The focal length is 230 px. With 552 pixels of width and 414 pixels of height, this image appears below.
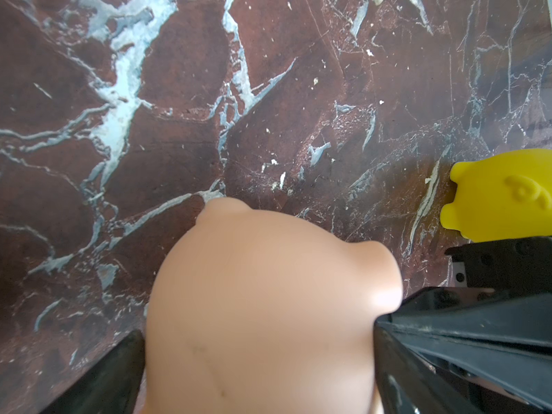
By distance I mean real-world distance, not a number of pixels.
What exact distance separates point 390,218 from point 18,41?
0.287m

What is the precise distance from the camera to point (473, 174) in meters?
0.258

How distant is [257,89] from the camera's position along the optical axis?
6.36 inches

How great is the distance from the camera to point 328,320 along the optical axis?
89 mm

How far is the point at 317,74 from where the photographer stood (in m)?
0.185

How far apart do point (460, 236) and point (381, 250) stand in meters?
0.265

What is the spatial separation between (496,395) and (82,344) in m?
0.231

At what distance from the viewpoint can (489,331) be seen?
111mm

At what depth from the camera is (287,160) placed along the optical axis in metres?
0.178

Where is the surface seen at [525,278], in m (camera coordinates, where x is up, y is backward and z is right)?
(-0.035, -0.132, 0.128)

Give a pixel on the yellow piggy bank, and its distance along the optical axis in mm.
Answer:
(513, 196), 218 mm

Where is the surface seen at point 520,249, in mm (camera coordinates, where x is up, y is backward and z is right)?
(-21, -135, 129)

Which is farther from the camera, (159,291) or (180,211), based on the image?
(180,211)

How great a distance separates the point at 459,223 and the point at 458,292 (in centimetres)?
14.4

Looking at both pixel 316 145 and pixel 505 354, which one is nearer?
pixel 505 354

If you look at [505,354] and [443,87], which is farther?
[443,87]

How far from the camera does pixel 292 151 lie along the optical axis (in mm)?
180

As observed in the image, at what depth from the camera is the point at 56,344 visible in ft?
0.381
